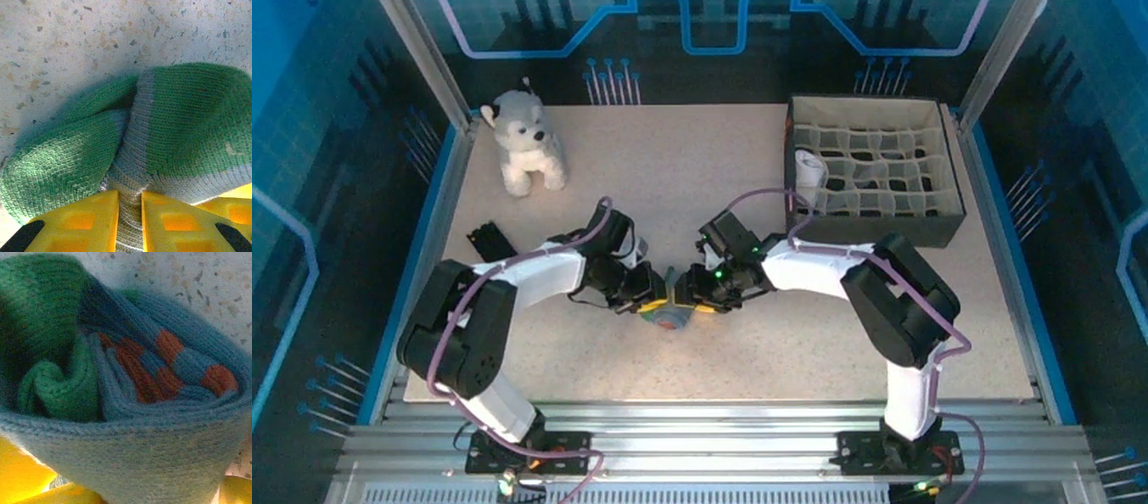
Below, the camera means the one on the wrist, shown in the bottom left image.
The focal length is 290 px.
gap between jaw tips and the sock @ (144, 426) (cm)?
4.5

